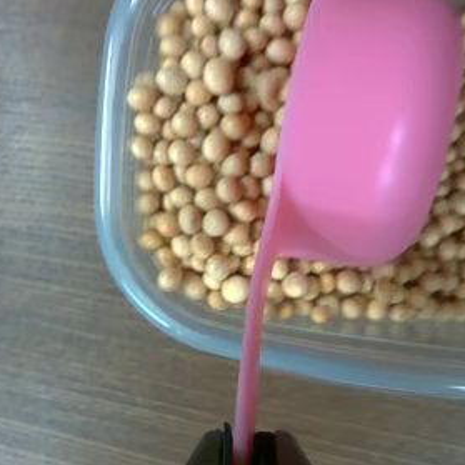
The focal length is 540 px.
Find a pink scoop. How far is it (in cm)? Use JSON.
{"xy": [379, 60], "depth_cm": 10.6}
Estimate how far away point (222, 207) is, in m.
0.144
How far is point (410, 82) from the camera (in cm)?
10.4
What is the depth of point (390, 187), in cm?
10.8
